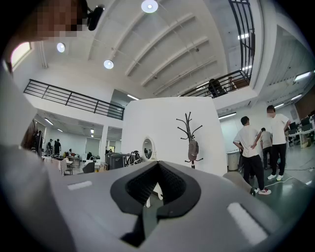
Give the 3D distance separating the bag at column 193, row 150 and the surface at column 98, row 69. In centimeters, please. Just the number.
653.4
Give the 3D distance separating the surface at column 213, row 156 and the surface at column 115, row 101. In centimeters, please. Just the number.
700.9
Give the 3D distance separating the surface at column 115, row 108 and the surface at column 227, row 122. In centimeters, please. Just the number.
605.9
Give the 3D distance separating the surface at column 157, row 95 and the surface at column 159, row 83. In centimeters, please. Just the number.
131.5
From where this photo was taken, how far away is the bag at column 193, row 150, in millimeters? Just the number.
861
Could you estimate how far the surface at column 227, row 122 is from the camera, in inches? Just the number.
107.7
